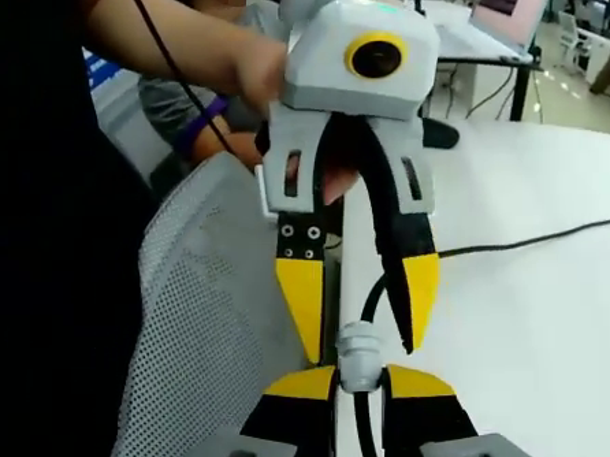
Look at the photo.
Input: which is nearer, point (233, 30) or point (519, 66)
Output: point (233, 30)
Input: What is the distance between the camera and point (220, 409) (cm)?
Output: 19.4
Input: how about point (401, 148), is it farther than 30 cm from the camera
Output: no
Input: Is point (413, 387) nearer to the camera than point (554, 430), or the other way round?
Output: point (413, 387)
